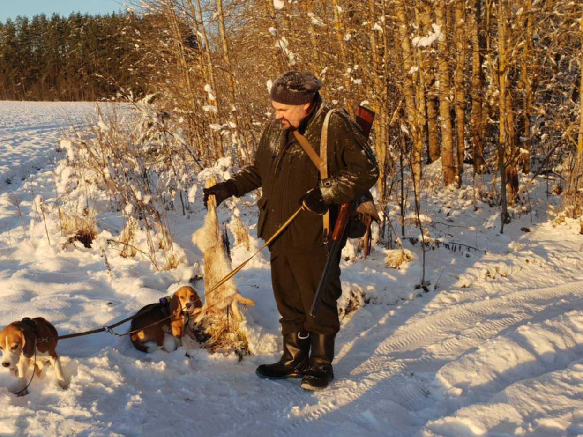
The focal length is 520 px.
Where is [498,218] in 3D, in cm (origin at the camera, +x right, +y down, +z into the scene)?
(318, -1, 850)

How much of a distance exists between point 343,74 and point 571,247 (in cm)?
357

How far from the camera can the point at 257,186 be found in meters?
3.83

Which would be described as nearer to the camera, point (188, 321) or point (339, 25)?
point (188, 321)

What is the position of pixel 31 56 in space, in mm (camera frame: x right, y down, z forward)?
(-29318, -18345, 55915)

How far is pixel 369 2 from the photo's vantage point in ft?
21.6

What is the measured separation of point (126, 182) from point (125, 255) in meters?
1.26

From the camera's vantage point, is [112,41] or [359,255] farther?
[112,41]

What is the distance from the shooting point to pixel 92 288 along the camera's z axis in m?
4.95

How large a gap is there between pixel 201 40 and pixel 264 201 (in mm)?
5407

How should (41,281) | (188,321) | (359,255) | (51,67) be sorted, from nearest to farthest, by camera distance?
(188,321), (41,281), (359,255), (51,67)

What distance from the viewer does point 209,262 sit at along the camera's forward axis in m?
4.09

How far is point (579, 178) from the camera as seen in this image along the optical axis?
7.71 meters

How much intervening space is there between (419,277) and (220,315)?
2506 millimetres

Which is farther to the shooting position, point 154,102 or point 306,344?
point 154,102

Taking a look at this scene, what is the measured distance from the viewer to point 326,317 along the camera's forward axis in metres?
3.49

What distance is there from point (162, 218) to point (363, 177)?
3.76m

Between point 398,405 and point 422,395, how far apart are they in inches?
9.5

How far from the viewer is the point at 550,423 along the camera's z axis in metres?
2.88

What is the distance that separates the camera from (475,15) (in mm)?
10244

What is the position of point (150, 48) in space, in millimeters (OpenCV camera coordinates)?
(-2810, -3393, 10093)

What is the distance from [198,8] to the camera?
8044mm

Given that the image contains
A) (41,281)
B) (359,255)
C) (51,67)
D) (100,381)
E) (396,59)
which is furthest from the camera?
(51,67)
